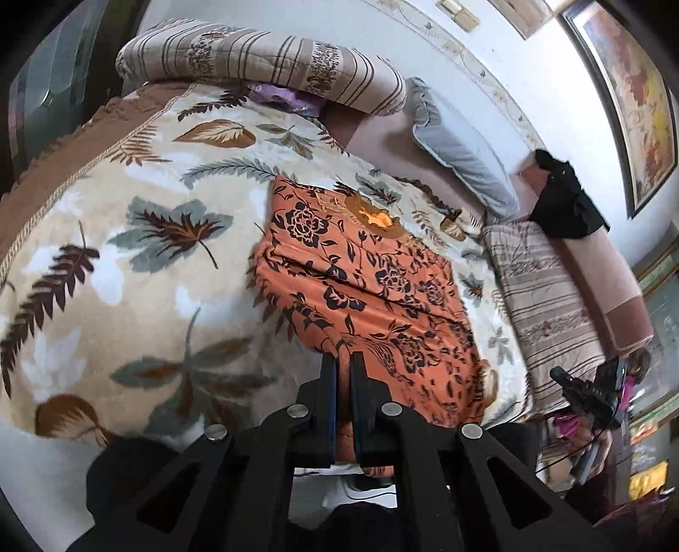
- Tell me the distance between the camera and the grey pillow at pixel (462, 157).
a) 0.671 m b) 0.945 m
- a) 0.671 m
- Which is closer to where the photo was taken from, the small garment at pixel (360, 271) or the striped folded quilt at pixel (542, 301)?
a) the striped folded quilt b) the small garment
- b) the small garment
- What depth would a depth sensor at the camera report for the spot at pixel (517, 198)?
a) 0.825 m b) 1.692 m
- a) 0.825 m
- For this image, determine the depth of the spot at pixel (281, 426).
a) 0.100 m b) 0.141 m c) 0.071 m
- c) 0.071 m
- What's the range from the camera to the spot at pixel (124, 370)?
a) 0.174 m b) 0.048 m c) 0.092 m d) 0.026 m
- a) 0.174 m
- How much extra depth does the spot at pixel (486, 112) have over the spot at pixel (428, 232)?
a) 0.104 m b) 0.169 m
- a) 0.104 m
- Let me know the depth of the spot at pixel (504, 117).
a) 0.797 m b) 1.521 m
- a) 0.797 m
